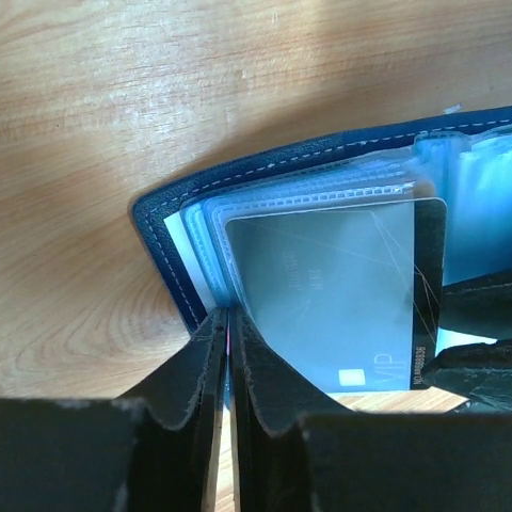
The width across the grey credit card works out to 5 centimetres.
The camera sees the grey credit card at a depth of 13 centimetres.
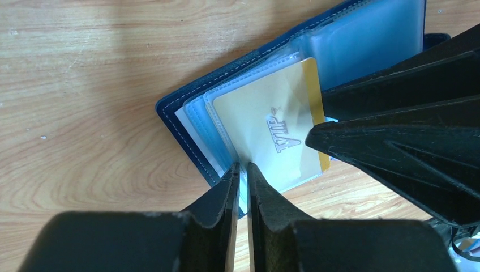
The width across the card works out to 5 centimetres.
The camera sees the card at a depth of 13 centimetres.
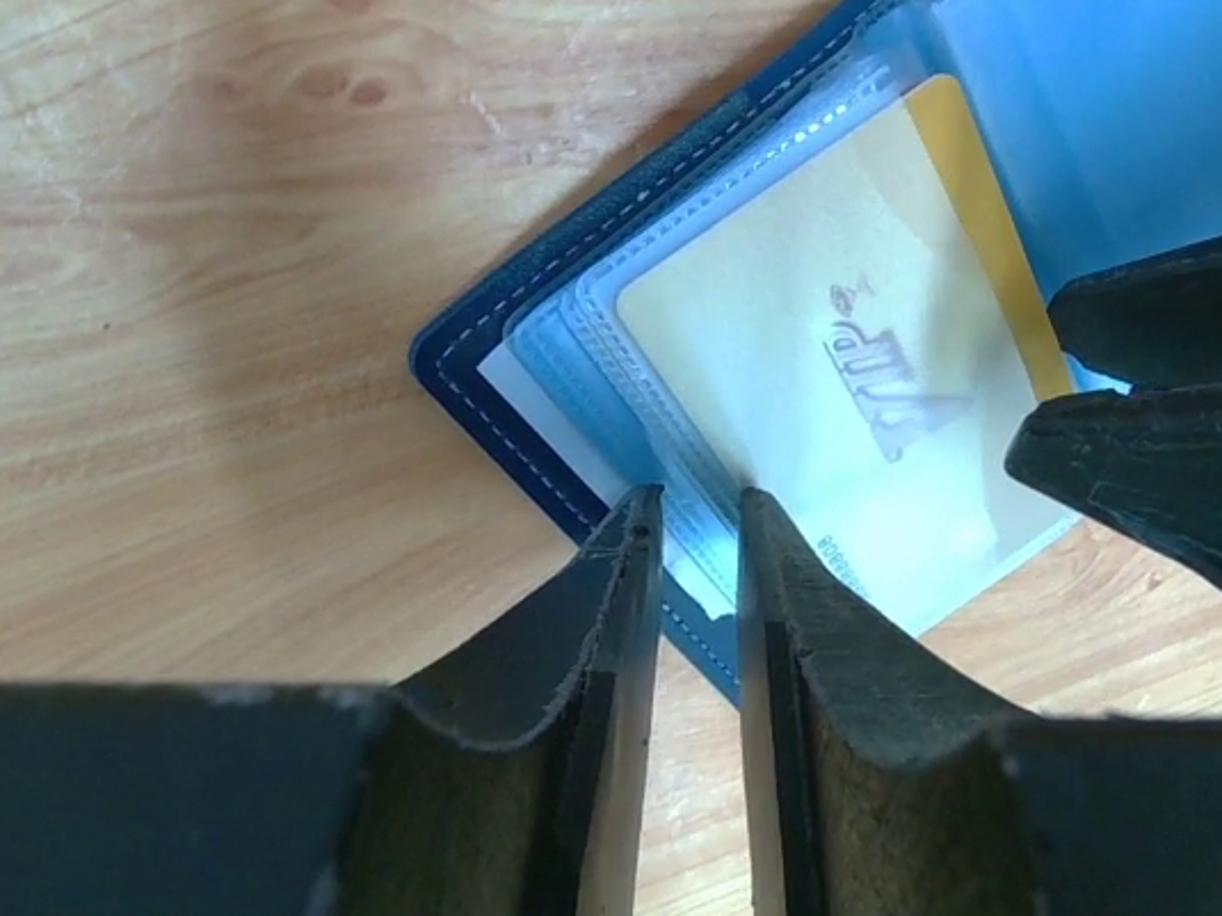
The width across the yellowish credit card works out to 5 centimetres.
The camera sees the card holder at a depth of 14 centimetres.
